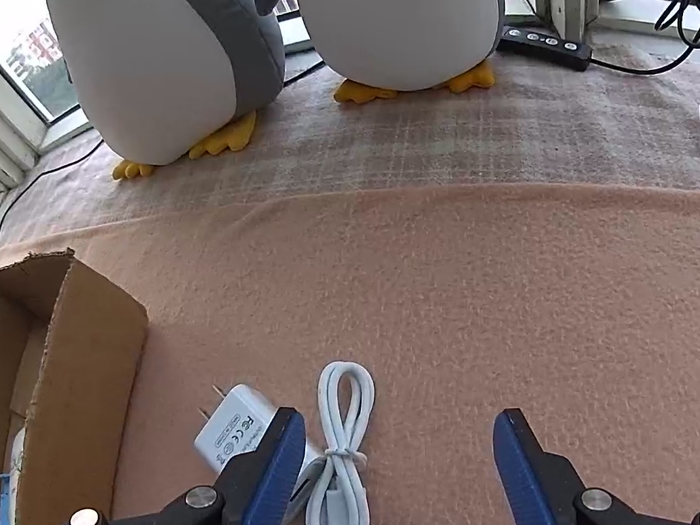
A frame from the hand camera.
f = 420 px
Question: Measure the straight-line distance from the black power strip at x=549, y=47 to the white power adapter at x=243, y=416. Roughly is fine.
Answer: 11 inches.

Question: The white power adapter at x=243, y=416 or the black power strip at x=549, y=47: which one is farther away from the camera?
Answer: The black power strip.

